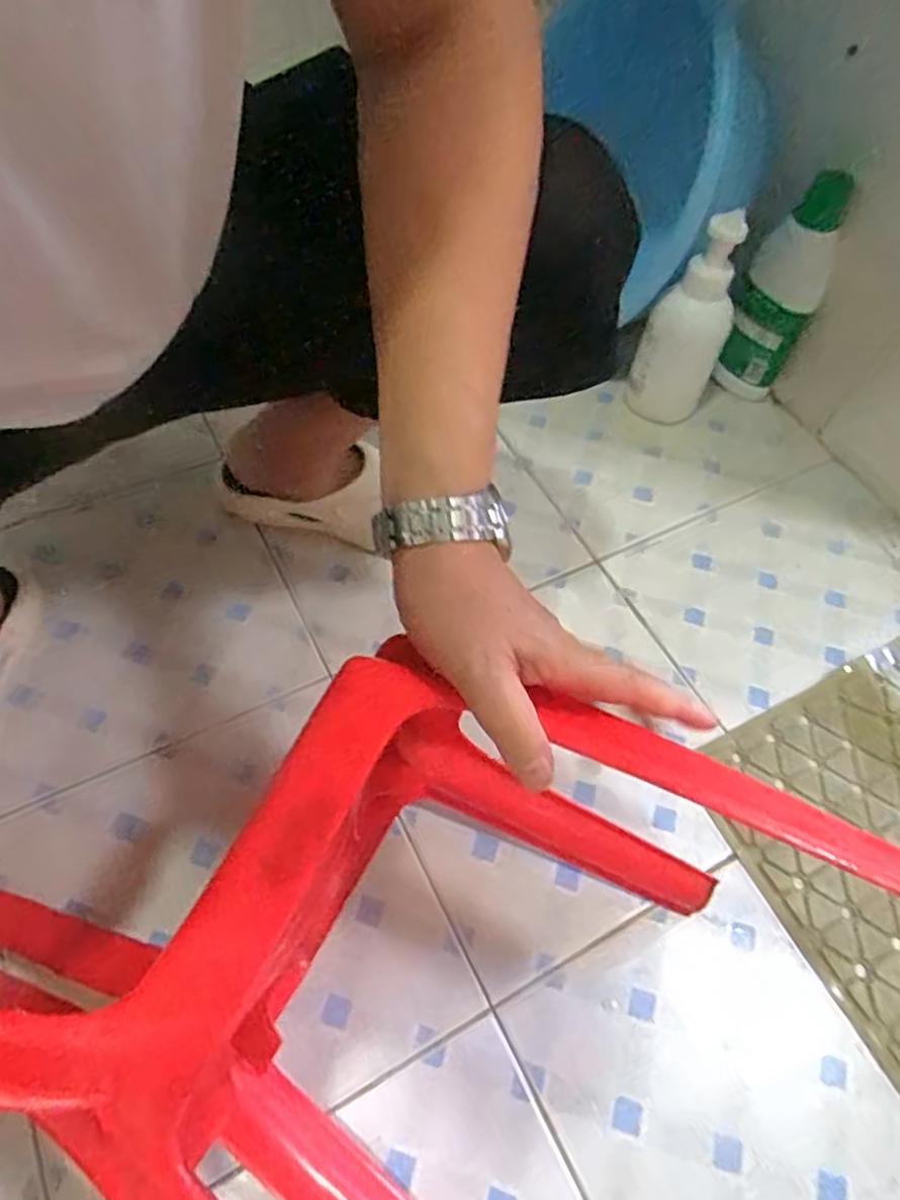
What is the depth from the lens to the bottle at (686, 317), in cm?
76.9
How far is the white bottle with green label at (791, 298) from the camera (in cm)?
77.9
